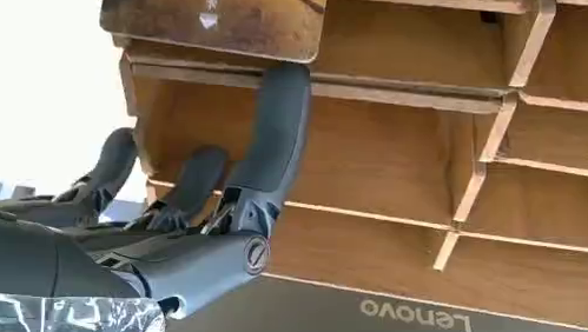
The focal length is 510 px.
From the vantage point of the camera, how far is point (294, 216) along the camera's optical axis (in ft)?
0.670

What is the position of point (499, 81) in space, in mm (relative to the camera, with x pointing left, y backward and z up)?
(-52, -140, 22)

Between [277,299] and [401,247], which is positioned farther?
[277,299]

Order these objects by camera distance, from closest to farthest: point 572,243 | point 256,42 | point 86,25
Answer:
point 256,42 < point 572,243 < point 86,25

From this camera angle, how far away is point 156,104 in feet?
0.541

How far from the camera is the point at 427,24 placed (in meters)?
0.150

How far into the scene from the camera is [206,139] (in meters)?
0.177

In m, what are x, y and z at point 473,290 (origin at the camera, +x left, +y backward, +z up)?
(-0.061, -0.193, -0.043)

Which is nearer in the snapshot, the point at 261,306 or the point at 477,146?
the point at 477,146

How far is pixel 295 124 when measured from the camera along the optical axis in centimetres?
13.9

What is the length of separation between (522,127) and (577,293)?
0.073 m

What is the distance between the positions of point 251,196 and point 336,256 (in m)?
0.069

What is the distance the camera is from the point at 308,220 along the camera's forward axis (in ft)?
0.666

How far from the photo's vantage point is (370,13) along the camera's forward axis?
0.500 feet

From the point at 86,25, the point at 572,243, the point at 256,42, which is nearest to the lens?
the point at 256,42

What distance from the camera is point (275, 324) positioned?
0.969 feet

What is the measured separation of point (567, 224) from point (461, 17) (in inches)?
3.02

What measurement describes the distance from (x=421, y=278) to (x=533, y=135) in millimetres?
65

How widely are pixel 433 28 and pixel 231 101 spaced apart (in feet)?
0.228

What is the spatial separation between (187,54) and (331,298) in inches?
8.23

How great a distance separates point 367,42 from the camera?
147 millimetres

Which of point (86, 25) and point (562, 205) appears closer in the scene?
point (562, 205)

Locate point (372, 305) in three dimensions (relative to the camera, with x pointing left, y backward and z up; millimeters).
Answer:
(-44, -312, -80)
